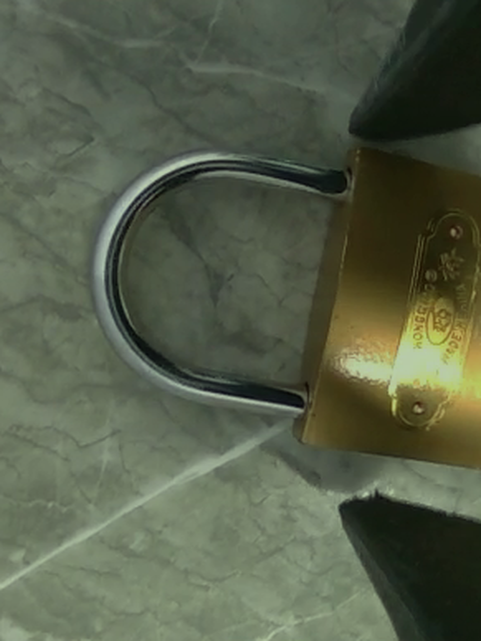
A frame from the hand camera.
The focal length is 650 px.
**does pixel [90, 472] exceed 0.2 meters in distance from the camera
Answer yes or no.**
no

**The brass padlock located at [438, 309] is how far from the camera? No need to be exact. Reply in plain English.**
Roughly 0.14 meters.

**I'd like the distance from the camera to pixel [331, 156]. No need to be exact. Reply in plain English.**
Somewhere near 0.15 meters.

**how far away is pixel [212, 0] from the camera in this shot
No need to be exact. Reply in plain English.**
Close to 0.14 meters.

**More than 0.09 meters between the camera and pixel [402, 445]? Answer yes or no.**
yes

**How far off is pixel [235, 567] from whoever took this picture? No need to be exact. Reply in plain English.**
Around 0.16 meters.

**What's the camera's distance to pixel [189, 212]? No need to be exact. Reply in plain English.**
Somewhere near 0.15 meters.

